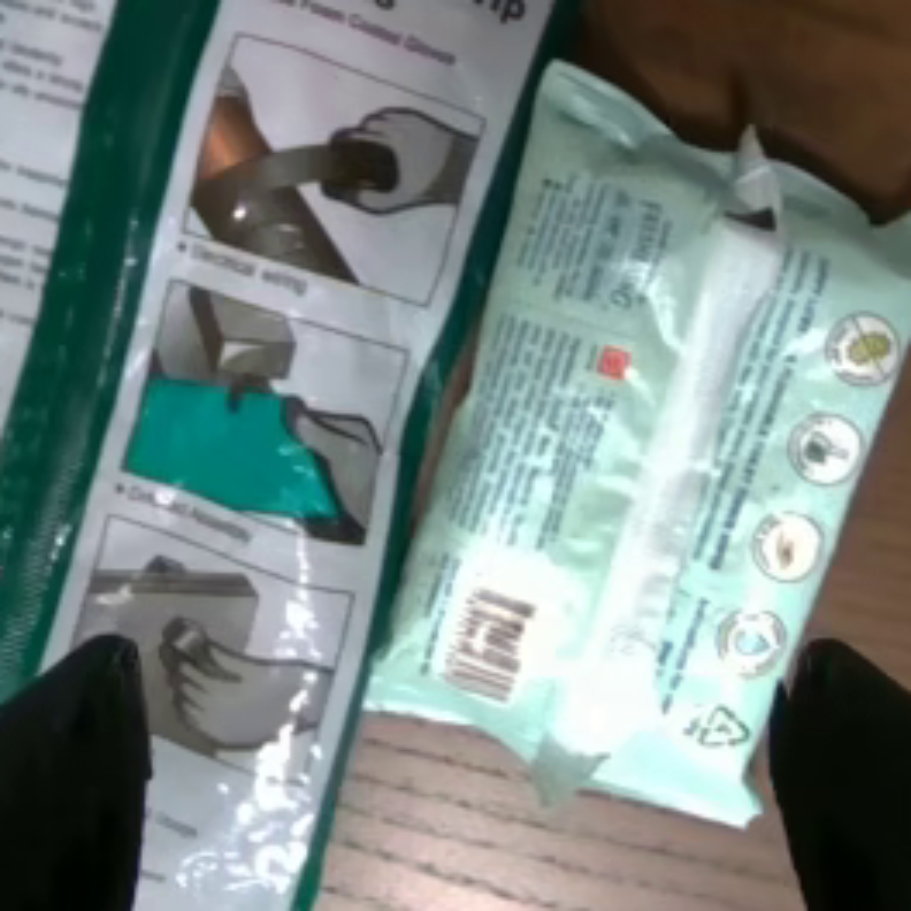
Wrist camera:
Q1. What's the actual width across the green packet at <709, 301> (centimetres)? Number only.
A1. 7.1

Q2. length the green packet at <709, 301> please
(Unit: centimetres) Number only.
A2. 12.9

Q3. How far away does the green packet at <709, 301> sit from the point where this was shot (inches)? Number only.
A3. 7.9

